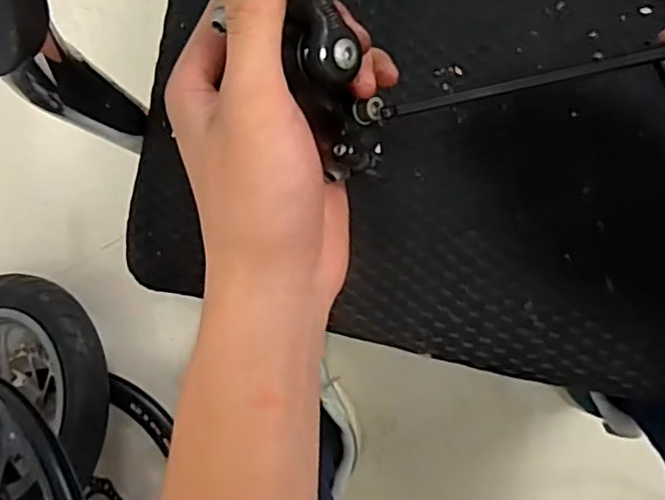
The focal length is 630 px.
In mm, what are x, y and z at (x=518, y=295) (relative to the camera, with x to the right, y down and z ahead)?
(84, 18, 325)

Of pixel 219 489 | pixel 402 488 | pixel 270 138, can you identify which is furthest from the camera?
pixel 402 488

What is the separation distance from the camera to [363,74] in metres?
0.234

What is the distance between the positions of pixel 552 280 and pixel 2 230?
690 millimetres

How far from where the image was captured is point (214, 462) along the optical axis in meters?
0.231

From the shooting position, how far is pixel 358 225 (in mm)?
320

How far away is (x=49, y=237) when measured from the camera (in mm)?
745

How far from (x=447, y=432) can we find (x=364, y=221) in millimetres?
585

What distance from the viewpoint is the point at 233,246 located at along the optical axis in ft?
0.710

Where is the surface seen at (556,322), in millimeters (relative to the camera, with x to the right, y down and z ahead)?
(101, 30, 329)

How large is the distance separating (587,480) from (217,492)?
71.5cm

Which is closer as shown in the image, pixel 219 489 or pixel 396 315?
pixel 219 489

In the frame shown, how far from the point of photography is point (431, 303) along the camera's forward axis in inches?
12.91

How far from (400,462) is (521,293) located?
22.26 inches

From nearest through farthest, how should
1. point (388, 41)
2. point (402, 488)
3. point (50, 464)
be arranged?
1. point (388, 41)
2. point (50, 464)
3. point (402, 488)

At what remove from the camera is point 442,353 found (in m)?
0.336

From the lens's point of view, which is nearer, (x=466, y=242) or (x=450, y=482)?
(x=466, y=242)

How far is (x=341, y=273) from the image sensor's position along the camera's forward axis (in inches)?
9.93

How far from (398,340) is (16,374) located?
0.624 metres

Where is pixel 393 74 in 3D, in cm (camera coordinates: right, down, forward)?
(2.3, -6.8, 24.1)

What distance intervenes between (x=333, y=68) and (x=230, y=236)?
68 millimetres

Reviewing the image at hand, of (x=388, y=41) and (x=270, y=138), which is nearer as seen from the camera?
(x=270, y=138)

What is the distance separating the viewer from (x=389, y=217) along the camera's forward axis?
0.318m
